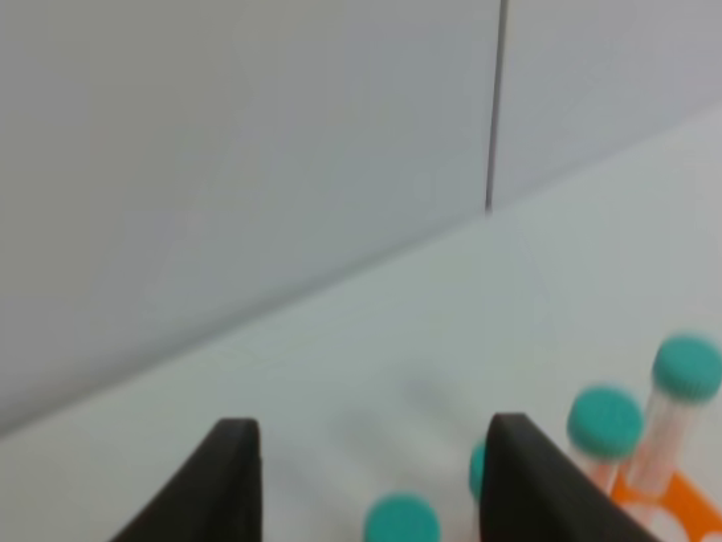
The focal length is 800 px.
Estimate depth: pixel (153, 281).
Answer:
382 mm
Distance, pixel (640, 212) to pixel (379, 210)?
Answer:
149 mm
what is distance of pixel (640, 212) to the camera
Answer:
460 mm
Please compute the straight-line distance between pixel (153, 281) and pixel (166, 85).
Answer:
100 mm
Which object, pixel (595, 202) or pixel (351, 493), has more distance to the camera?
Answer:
Pixel (595, 202)
